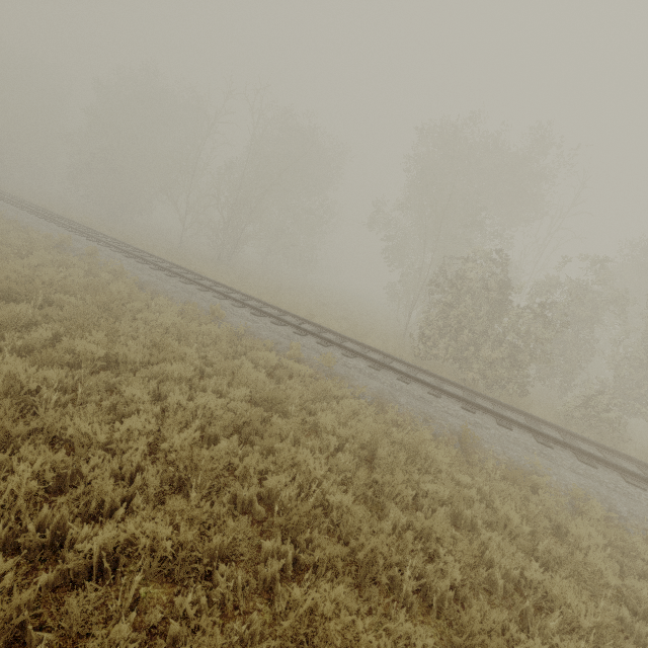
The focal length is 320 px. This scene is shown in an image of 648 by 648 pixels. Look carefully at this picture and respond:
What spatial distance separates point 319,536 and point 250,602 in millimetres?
983

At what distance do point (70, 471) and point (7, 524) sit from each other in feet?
2.07

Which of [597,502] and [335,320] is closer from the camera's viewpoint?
[597,502]

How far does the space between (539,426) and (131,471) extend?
427 inches

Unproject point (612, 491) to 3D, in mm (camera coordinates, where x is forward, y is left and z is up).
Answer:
(7508, -6675, -3883)

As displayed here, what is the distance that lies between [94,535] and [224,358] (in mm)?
5884

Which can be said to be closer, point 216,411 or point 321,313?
point 216,411

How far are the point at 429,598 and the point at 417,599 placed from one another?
146 millimetres

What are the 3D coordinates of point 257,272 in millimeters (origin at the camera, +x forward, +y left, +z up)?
(30656, 6275, 4838)

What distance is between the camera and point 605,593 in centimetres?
484

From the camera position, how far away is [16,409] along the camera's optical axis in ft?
13.9

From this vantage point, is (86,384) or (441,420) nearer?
(86,384)

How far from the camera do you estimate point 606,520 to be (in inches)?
262

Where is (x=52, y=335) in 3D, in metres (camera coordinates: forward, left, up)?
(6.94, 5.82, -0.25)

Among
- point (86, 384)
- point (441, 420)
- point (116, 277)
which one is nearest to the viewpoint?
point (86, 384)

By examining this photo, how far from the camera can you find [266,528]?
13.7 ft

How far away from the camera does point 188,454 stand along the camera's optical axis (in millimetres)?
4262

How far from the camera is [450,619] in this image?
3.80 metres

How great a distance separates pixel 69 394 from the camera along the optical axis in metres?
5.26

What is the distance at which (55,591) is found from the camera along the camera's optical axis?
2875 mm

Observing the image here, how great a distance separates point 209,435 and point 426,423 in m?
5.41

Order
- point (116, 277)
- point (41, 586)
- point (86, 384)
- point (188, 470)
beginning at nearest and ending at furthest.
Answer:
point (41, 586) → point (188, 470) → point (86, 384) → point (116, 277)
